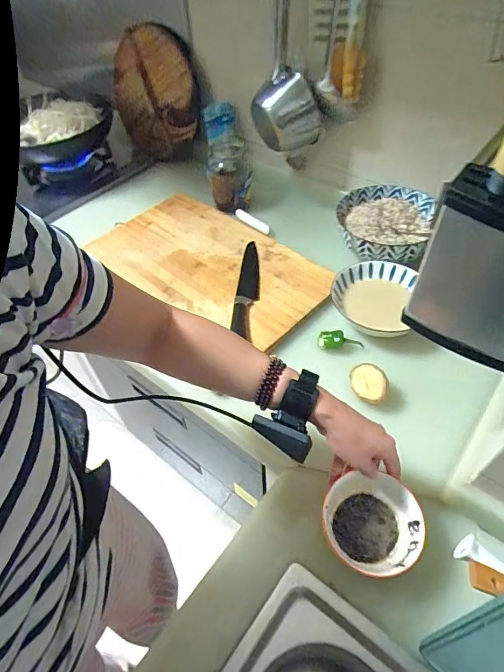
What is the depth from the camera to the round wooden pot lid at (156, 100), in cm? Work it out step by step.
Edges: (141, 22), (172, 159)
True size across the view ~ 36.1 cm
Size in pixels = sqrt((172 - 141)**2 + (159 - 22)**2) = 140 px
Focal length ~ 410 px
Depth = focal length * true size / size in pixels = 410 * 36.1 / 140 = 105.7 cm
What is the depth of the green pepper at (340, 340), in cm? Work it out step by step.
Edges: (317, 344), (361, 342)
True size across the view ~ 7.6 cm
Size in pixels = sqrt((361 - 317)**2 + (344 - 342)**2) = 44 px
Depth = focal length * true size / size in pixels = 410 * 7.6 / 44 = 70.8 cm
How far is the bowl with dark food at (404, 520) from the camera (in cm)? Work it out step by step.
Edges: (378, 471), (377, 578)
True size across the view ~ 12.7 cm
Size in pixels = sqrt((378 - 377)**2 + (578 - 471)**2) = 107 px
Depth = focal length * true size / size in pixels = 410 * 12.7 / 107 = 48.7 cm
